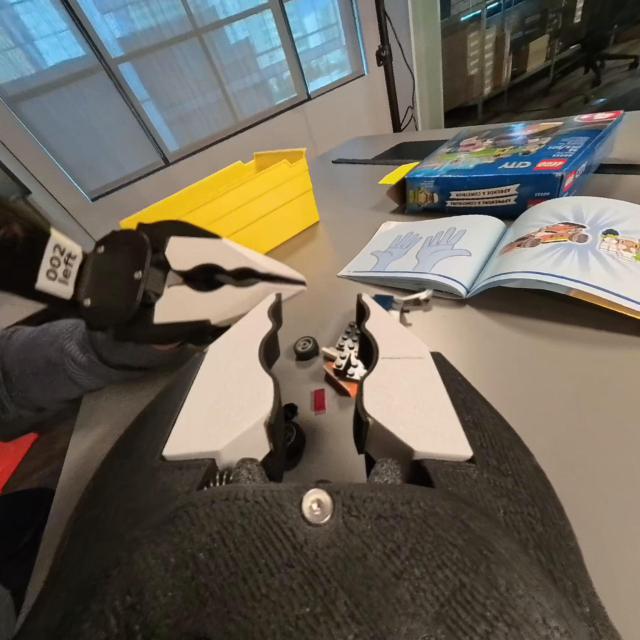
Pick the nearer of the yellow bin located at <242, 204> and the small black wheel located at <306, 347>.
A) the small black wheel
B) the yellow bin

A

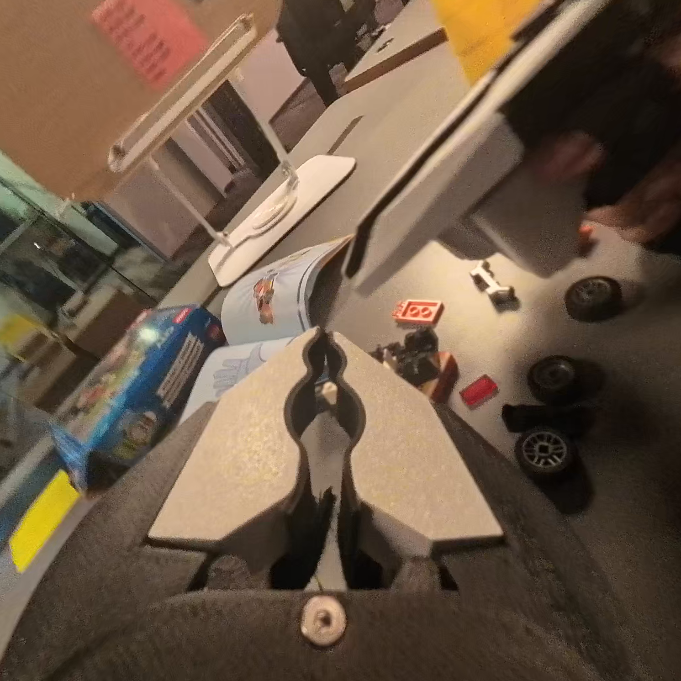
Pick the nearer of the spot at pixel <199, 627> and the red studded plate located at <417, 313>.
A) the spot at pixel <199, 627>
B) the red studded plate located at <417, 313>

A

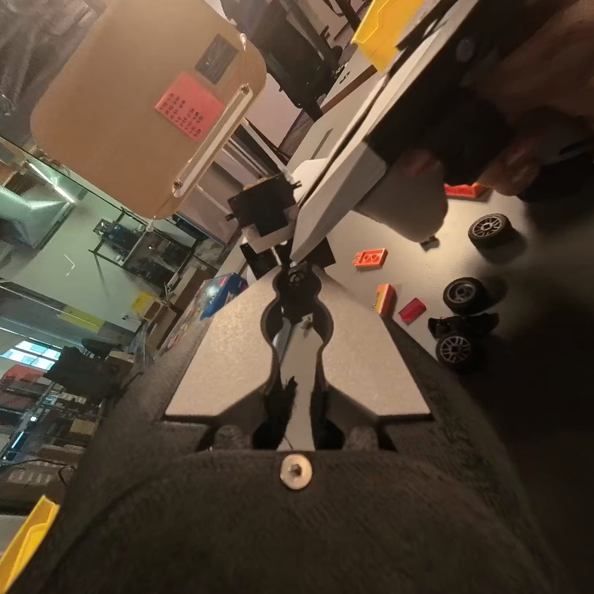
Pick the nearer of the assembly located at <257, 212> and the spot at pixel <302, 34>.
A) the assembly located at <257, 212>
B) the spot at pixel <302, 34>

A

